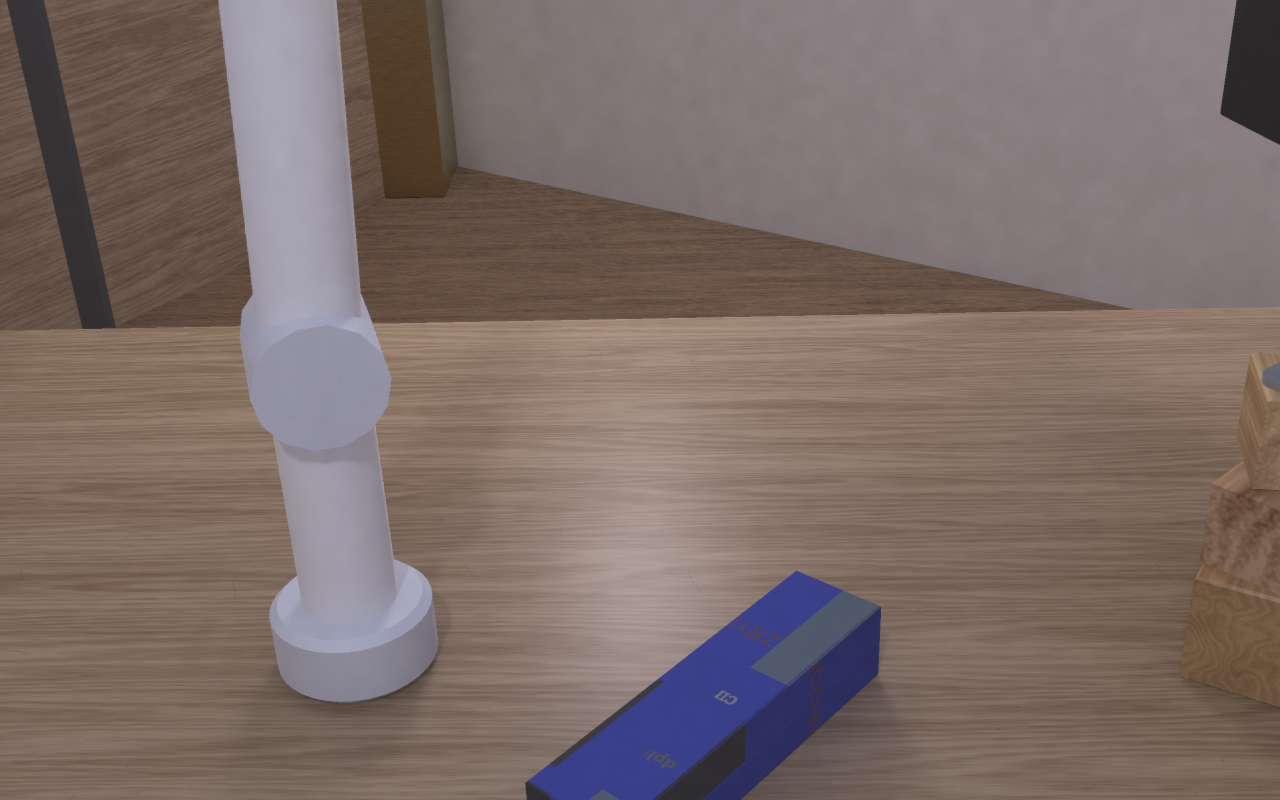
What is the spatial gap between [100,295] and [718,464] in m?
2.087

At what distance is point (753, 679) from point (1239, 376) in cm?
45.0

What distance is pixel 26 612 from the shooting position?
0.768 metres

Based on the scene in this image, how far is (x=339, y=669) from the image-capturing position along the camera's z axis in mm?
684

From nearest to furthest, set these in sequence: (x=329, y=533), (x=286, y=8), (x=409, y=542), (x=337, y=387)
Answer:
(x=286, y=8)
(x=337, y=387)
(x=329, y=533)
(x=409, y=542)

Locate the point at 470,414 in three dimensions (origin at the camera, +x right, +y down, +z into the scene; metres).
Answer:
(-0.101, 0.009, 0.930)

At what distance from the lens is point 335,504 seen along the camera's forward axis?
662 mm

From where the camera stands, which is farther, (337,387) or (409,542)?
(409,542)

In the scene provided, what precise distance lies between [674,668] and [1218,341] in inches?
19.78

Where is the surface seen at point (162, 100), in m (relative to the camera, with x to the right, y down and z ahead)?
(-0.993, -0.623, 3.232)

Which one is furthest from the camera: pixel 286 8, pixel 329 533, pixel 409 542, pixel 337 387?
pixel 409 542

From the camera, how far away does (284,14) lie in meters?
0.565

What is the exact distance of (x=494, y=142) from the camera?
12.986ft

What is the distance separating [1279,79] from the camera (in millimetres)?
973

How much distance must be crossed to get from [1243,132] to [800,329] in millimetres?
2180

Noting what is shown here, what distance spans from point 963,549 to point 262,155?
1.316 ft

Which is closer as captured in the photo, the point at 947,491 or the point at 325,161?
the point at 325,161

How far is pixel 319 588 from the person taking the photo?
68.3cm

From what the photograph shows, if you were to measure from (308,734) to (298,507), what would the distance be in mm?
101

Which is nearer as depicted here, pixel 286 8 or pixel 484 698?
pixel 286 8

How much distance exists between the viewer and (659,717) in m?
0.622

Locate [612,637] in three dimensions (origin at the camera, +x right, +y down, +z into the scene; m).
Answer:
(-0.013, 0.112, 0.733)

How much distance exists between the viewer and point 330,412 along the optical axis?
0.632m
